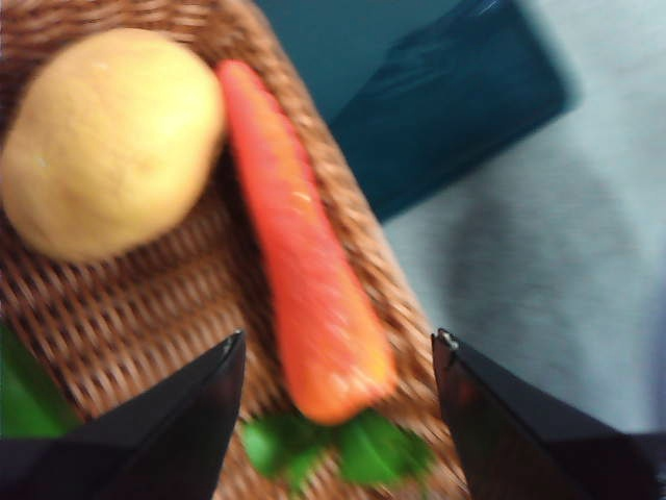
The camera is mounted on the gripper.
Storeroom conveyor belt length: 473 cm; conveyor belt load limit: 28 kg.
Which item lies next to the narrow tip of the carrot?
The potato
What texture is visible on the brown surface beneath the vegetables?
A woven, wicker-like texture
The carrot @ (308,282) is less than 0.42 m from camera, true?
yes
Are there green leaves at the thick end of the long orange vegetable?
Yes, there are.
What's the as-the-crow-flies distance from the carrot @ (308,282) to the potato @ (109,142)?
0.085 m
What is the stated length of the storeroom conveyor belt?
473 cm
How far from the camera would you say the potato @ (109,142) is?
0.161 m
